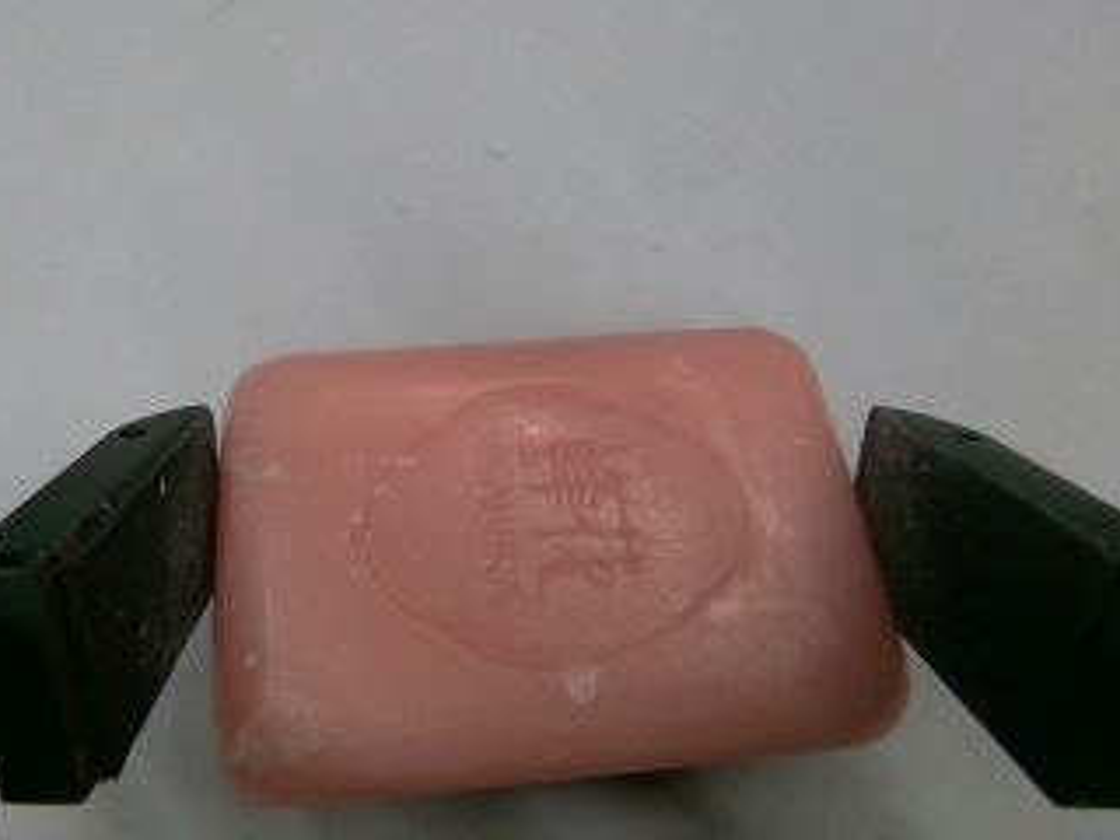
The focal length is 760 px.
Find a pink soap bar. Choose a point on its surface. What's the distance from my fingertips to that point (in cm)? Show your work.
Where the fingertips would meet: at (530, 478), depth: about 11.2 cm
Pink soap bar: at (551, 589), depth: about 7.5 cm
Forward = object depth - fingertip depth = 7.5 - 11.2 = -3.7 cm
Right of the fingertips: about -0.1 cm
Down from the fingertips: about 0.8 cm
Distance = sqrt(forward^2 + right^2 + down^2) = sqrt((-3.7)^2 + (-0.1)^2 + 0.8^2) = 3.8 cm
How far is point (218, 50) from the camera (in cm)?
15.9
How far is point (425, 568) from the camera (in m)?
0.076
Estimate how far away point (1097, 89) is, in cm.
16.3
